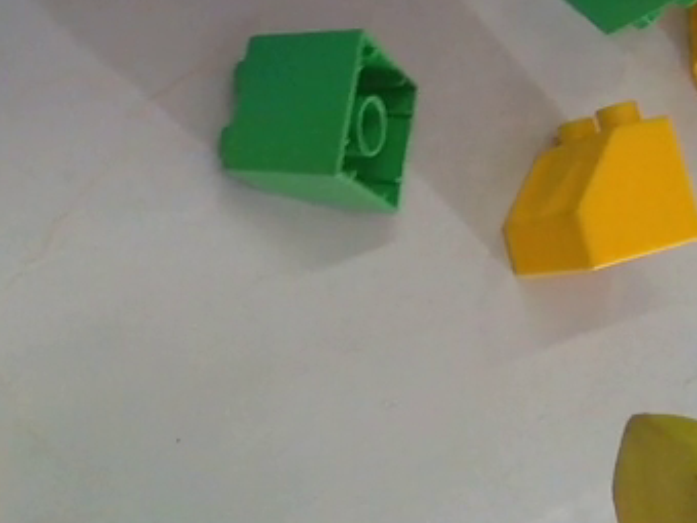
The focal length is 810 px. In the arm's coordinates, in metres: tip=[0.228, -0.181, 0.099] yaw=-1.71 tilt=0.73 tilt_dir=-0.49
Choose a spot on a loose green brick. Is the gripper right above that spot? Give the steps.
Loose green brick: at (318, 119)
Going straight down, the gripper lands at: (187, 408)
Error right in the image: about 0.021 m
Error up in the image: about 0.058 m
Image right, in the arm's axes = (cos(yaw), sin(yaw)) = (cos(-1.71), sin(-1.71)) = (-0.139, -0.990)
Image up, in the arm's axes = (-sin(yaw), cos(yaw)) = (0.990, -0.139)
Move = error right * image right + error up * image up = 0.021 * (-0.139, -0.990) + 0.058 * (0.990, -0.139) = (0.055, -0.029) m
Target = tip + move = (0.228, -0.181) + (0.055, -0.029) = (0.283, -0.210) m
Distance to move = sqrt(0.055^2 + (-0.029)^2) = 0.062 m
Lined up (within 0.02 m)? 0.062 >= 0.02, so no
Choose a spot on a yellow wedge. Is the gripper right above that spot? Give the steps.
Yellow wedge: at (605, 195)
Going straight down, the gripper lands at: (187, 408)
Error right in the image: about 0.085 m
Error up in the image: about 0.043 m
Image right, in the arm's axes = (cos(yaw), sin(yaw)) = (cos(-1.71), sin(-1.71)) = (-0.139, -0.990)
Image up, in the arm's axes = (-sin(yaw), cos(yaw)) = (0.990, -0.139)
Move = error right * image right + error up * image up = 0.085 * (-0.139, -0.990) + 0.043 * (0.990, -0.139) = (0.031, -0.090) m
Target = tip + move = (0.228, -0.181) + (0.031, -0.090) = (0.259, -0.271) m
Distance to move = sqrt(0.031^2 + (-0.090)^2) = 0.095 m
Lined up (within 0.02 m)? 0.095 >= 0.02, so no
